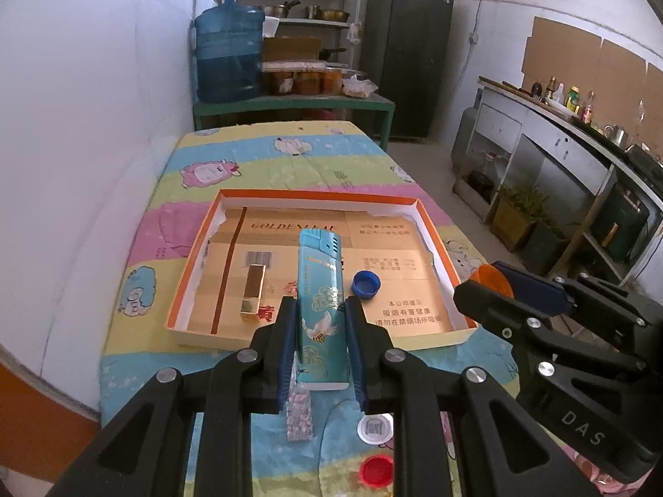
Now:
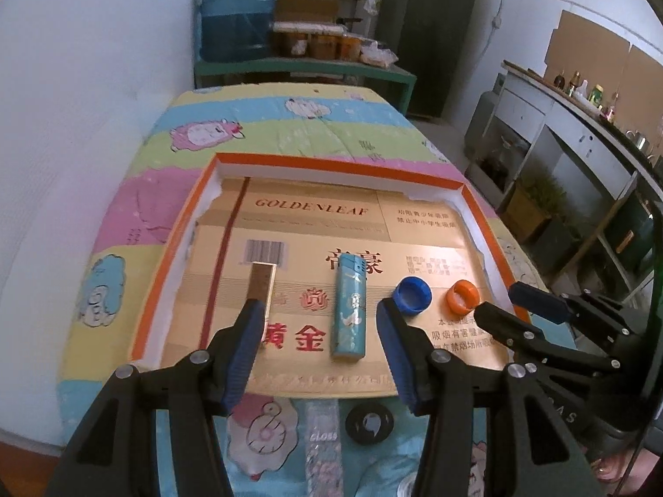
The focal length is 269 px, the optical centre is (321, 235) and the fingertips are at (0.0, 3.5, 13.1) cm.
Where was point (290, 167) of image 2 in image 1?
[278, 197]
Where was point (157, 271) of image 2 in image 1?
[182, 276]
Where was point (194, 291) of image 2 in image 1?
[209, 286]
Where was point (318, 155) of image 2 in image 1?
[300, 187]
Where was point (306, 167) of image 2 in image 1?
[290, 197]
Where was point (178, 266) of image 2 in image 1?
[197, 271]
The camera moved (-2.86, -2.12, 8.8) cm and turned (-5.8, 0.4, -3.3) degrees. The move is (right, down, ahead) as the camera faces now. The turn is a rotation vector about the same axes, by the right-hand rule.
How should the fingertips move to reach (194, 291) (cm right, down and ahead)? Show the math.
Same point in image 1: (209, 286)
Lens distortion: large, but it has little effect on this depth
Corrected for the turn = (209, 286) rotated by (5.8, -0.4, 3.3) degrees = (206, 252)
Parallax in y = 252 - 291 = -39 px
Pixels from centre = 252 - 235 = 17 px
Depth = (focal length * move down - pixels from centre * move ahead) / parallax = (269 * (-2.12) - 17 * 8.8) / (-39) = (-570.28 - 149.6) / (-39) = -719.88 / (-39) = 18.5 cm
Right of the camera: about -9.7 cm
Down from the camera: about 4.3 cm
From the fingertips = (right, down, depth) - fingertips = (-9.7, 4.3, 18.5) - (0.0, 3.5, 13.1) = (-9.7, 0.8, 5.4) cm
Would the fingertips close on that exact spot? no
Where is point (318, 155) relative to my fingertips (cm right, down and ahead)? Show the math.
Same point in image 1: (300, 187)
Lens distortion: small
Corrected for the turn = (300, 187) rotated by (5.8, -0.4, 3.3) degrees = (301, 157)
Parallax in x = 301 - 318 = -17 px
Pixels from centre = 301 - 321 = -20 px
Depth = (focal length * move right - pixels from centre * move ahead) / parallax = (269 * (-2.86) - (-20) * 8.8) / (-17) = (-769.34 - (-176)) / (-17) = -593.34 / (-17) = 34.9 cm
Right of the camera: about -0.4 cm
Down from the camera: about -10.7 cm
From the fingertips = (right, down, depth) - fingertips = (-0.4, -10.7, 34.9) - (0.0, 3.5, 13.1) = (-0.4, -14.2, 21.8) cm
Would the fingertips close on that exact spot? no
